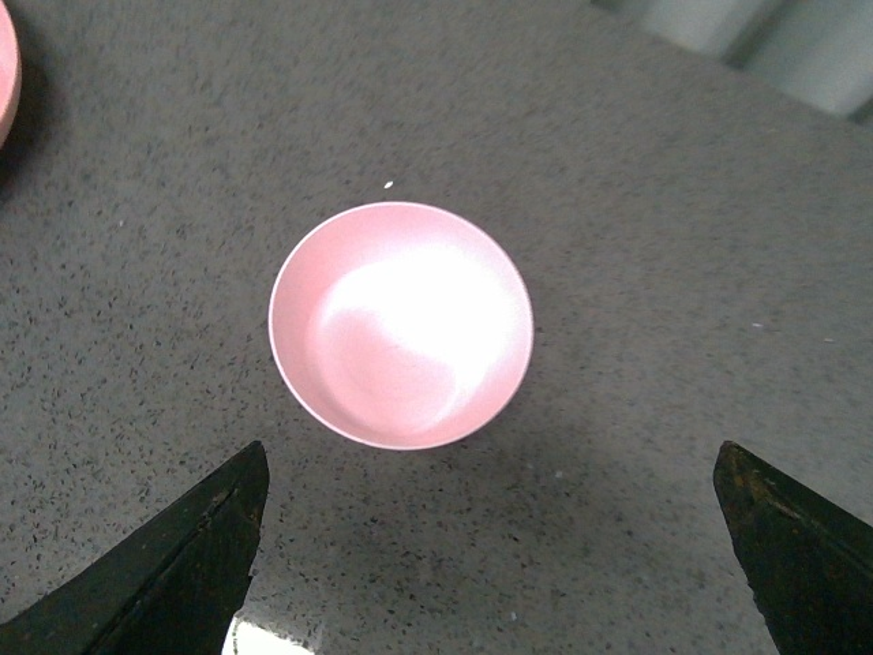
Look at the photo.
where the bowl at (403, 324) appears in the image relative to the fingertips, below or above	Above.
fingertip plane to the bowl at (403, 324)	7.1 in.
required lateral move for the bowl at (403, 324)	Left.
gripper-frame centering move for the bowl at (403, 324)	1.1 in to the left; 2.8 in down.
